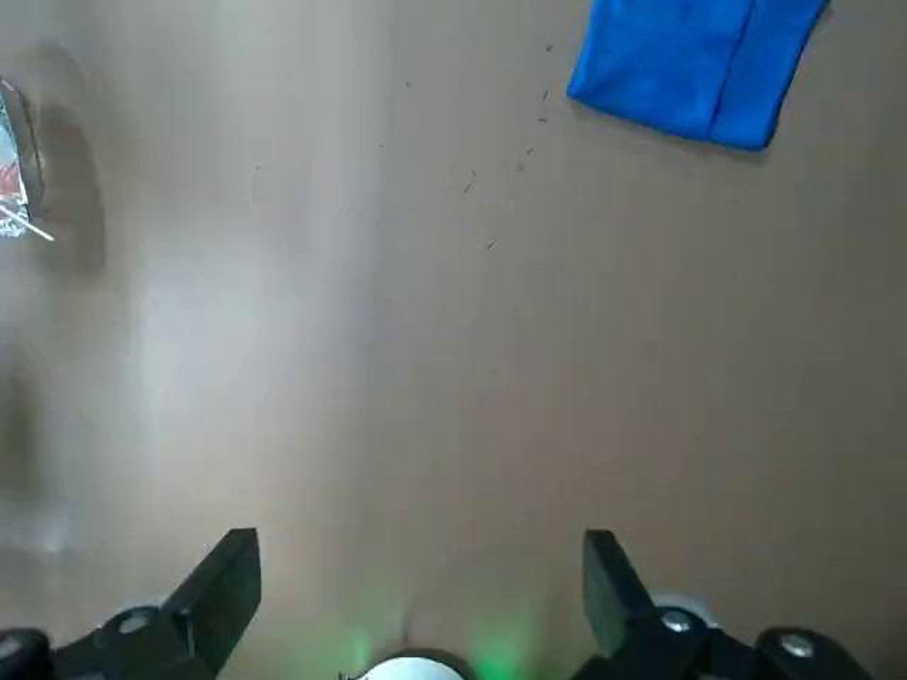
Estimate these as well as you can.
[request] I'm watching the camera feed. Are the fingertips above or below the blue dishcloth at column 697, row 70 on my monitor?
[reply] below
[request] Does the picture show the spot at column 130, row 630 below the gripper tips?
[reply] yes
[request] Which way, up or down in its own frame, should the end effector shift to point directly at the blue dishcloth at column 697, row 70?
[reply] up
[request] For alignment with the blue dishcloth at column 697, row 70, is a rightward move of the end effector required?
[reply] yes
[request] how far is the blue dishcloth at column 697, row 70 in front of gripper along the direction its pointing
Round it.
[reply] 32 centimetres
